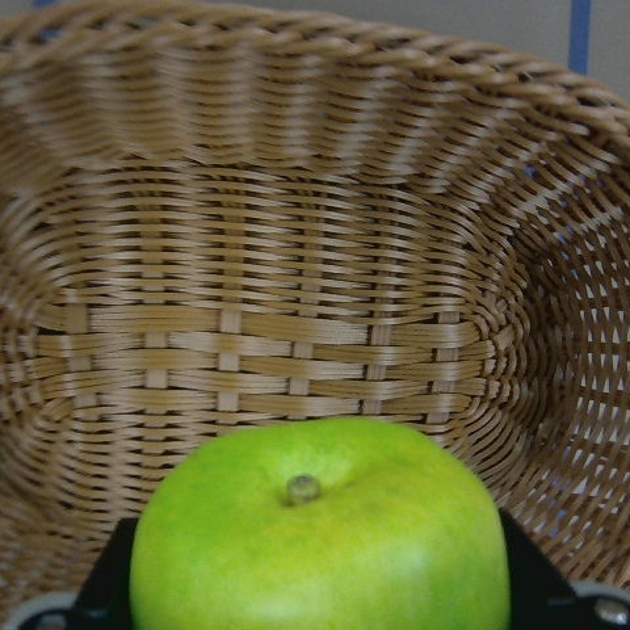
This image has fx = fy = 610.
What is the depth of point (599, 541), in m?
0.263
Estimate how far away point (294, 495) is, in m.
0.152
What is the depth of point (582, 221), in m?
0.260
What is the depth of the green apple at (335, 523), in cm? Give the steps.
True size ≈ 8.5 cm
Edge pixels: (139, 523), (499, 523)
Size in pixels = 499 - 139 = 360 px
Distance from the camera = focal length * true size / size in pixels = 610 * 8.5 / 360 = 14.4 cm
